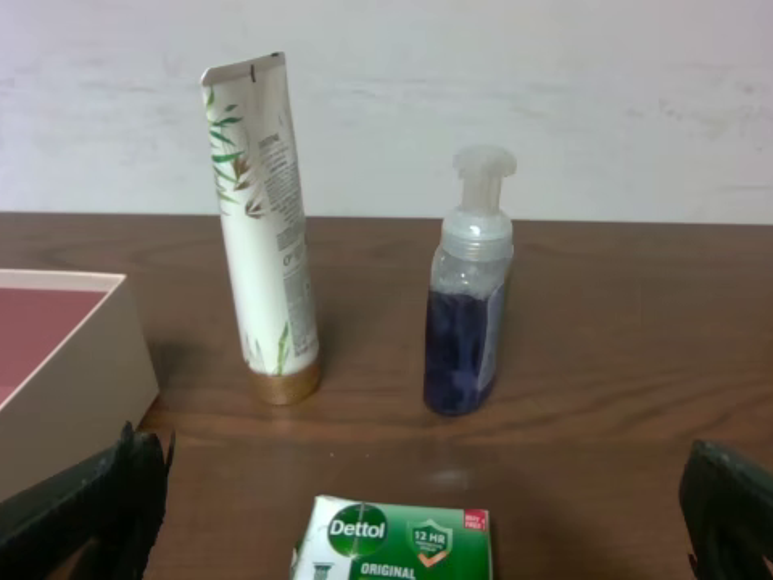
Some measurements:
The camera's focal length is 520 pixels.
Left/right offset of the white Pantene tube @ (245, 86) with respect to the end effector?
left 3.4 inches
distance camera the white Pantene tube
9.7 inches
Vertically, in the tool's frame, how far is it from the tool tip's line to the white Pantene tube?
up 2.2 inches
